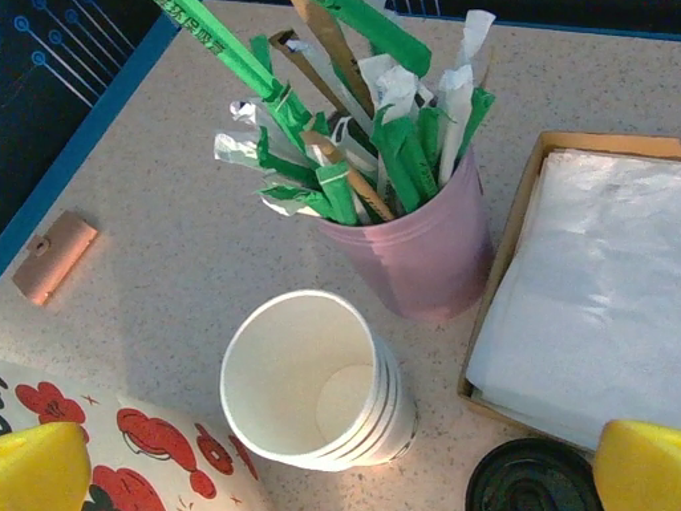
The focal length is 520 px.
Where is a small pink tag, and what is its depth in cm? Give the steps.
Position in the image: (53, 255)
Opposite edges: (22, 293), (82, 216)
Apparent size = sqrt((82 - 22)^2 + (293 - 216)^2) = 98 px
Real size ≈ 11.0 cm
Depth = focal length * real size / apparent size = 520 * 11.0 / 98 = 58.4 cm
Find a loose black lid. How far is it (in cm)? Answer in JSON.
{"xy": [535, 502], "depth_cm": 31.2}
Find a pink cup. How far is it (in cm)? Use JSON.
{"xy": [416, 243], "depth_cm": 30.7}
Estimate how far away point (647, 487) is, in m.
0.079
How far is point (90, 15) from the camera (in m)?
0.709
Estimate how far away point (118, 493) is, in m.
0.238
